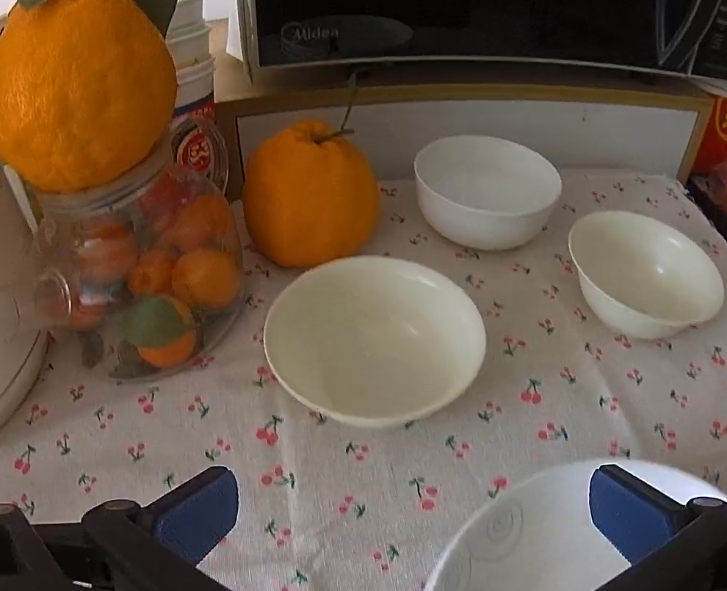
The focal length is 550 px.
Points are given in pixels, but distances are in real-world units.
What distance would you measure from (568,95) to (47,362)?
48.8 centimetres

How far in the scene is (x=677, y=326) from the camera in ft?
0.974

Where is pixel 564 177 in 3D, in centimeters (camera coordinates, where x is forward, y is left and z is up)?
(48.8, -18.8, 11.5)

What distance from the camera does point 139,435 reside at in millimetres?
287

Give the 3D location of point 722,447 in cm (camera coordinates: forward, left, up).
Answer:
(27.5, -22.0, -9.1)

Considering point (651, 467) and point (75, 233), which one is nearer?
point (651, 467)

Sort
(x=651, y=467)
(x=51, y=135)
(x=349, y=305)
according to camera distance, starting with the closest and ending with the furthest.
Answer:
(x=51, y=135)
(x=651, y=467)
(x=349, y=305)

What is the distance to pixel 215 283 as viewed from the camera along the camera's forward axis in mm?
325

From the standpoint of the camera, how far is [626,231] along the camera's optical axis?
1.231 feet

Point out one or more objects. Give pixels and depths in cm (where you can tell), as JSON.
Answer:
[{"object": "back bowl", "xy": [488, 190], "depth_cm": 43.6}, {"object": "cherry cloth", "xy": [345, 476], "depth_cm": 27.2}, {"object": "glass jar", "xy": [147, 278]}]

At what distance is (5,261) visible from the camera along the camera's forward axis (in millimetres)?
272

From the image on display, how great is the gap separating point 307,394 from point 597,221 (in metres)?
0.244

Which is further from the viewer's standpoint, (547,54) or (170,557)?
(547,54)

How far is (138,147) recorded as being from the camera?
0.768ft

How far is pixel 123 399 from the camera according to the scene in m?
0.301

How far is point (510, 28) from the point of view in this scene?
37.5 centimetres

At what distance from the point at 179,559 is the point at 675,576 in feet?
0.247

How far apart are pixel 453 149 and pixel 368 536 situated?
1.003 ft
